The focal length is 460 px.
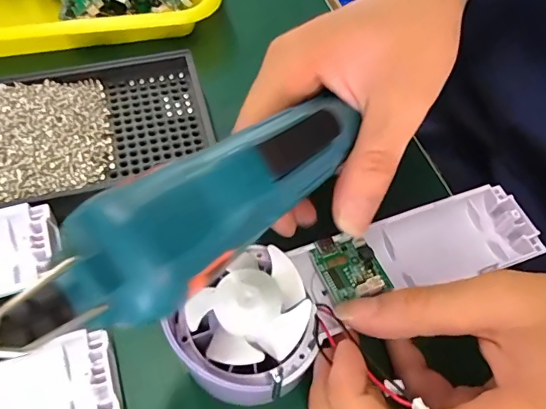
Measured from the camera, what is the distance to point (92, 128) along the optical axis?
0.260 m

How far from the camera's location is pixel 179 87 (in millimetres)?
283

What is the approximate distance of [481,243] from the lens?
9.01 inches

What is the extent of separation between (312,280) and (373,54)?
0.336ft

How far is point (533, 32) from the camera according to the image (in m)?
0.255

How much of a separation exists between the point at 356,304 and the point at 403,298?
0.062 ft

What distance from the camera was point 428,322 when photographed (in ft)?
0.556

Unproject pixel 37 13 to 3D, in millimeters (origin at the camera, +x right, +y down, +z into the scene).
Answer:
(-163, -132, 332)

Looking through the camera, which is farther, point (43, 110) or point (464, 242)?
point (43, 110)

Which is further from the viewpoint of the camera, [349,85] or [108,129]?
[108,129]

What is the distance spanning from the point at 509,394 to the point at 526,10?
21.2cm

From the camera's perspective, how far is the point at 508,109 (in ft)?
0.913

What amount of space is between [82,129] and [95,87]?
0.034 metres

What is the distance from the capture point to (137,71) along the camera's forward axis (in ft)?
0.918

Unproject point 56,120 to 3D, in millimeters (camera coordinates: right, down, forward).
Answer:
(-117, -45, 256)

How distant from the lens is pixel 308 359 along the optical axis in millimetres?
182

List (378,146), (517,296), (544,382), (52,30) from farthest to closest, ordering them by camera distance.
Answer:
(52,30), (378,146), (517,296), (544,382)

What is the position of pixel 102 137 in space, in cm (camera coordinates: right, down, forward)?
(-9.4, -3.6, 25.8)

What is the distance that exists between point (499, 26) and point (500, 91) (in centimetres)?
3.7

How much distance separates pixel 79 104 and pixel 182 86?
2.34 inches

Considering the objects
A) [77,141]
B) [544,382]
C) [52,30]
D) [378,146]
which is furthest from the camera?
[52,30]

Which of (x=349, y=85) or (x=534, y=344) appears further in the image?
(x=349, y=85)

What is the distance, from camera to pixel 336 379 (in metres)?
0.158
